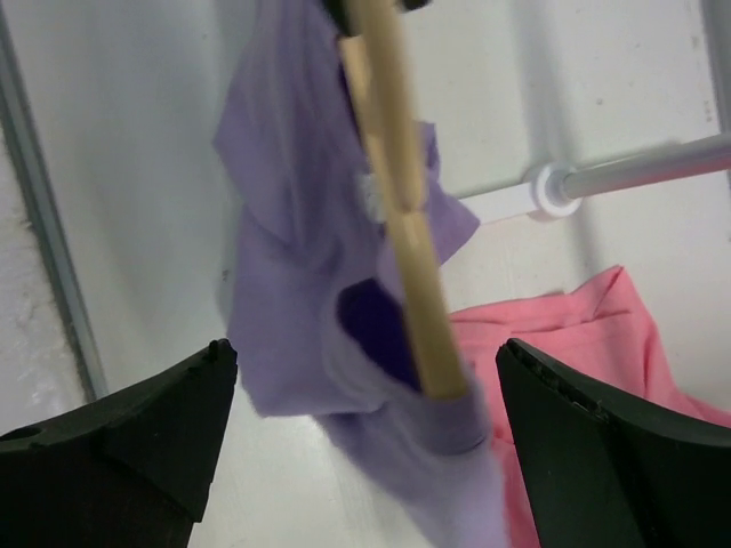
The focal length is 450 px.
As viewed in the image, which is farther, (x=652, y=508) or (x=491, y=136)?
(x=491, y=136)

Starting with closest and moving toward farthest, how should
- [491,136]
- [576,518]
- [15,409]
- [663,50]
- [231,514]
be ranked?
[576,518] < [15,409] < [231,514] < [491,136] < [663,50]

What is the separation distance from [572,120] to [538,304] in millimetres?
198

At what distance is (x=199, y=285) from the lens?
390 mm

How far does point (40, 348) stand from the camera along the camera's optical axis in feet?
1.173

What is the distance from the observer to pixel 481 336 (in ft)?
1.433

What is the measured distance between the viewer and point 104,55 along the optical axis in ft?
1.206

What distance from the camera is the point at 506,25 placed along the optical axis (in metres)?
0.452

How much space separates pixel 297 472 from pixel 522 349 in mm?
345

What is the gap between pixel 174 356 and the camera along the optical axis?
0.386 meters

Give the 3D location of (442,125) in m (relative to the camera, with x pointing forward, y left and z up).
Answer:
(0.438, -0.070, 0.149)

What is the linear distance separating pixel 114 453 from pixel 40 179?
375 millimetres

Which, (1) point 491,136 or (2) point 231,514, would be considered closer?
(2) point 231,514

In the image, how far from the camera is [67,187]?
1.195ft

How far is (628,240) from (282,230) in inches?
15.30

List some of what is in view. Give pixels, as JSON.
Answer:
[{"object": "t-shirt", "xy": [286, 285]}, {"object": "hanger", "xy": [400, 194]}]

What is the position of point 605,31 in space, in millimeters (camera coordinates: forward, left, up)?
(479, -253, 265)

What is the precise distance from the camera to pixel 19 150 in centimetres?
35.4
